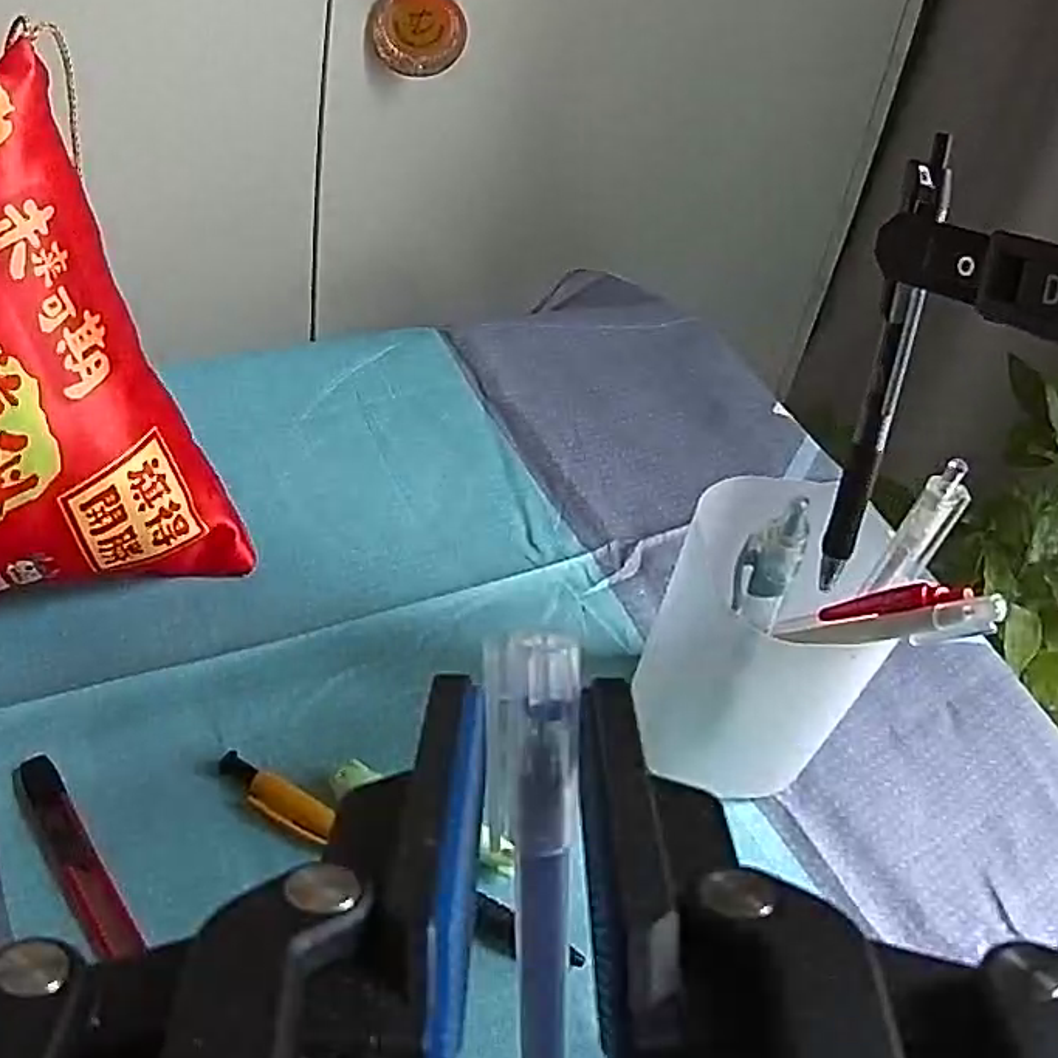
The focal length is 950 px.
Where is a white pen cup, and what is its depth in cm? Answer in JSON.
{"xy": [748, 659], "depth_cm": 26.2}
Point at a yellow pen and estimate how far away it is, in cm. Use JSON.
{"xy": [276, 798], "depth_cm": 28.0}
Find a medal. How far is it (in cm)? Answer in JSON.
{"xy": [419, 24], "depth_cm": 56.0}
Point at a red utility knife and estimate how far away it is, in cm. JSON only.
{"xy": [75, 852], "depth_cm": 25.0}
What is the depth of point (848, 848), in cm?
30.6
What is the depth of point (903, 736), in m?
0.346
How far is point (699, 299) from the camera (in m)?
0.876
